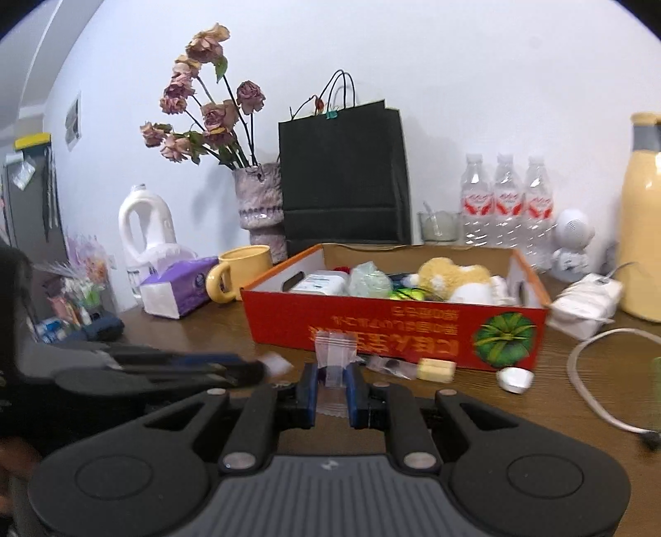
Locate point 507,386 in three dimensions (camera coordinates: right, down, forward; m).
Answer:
(0.155, 0.078, 0.232)

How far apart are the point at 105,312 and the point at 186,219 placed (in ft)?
3.806

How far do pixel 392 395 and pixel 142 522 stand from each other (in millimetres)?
76

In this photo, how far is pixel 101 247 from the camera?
1432mm

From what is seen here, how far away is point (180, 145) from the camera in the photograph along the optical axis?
0.572m

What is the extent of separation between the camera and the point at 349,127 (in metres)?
0.515

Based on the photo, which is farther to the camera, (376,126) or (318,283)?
(376,126)

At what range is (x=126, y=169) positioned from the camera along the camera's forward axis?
106.7 centimetres

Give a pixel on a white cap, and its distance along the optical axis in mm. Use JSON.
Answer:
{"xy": [514, 378], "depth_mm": 232}

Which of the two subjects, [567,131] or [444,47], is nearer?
[567,131]

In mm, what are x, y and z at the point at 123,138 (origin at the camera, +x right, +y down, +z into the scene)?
(-934, -718, 1011)

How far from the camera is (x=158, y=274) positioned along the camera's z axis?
463 millimetres

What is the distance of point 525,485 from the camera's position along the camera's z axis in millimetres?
42

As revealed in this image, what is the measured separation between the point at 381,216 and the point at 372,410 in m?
0.498

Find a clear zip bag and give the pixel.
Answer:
(334,359)

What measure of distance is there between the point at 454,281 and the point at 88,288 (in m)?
1.836

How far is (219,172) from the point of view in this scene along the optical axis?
832mm

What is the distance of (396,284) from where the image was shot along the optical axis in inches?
17.50

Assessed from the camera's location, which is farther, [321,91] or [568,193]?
[321,91]
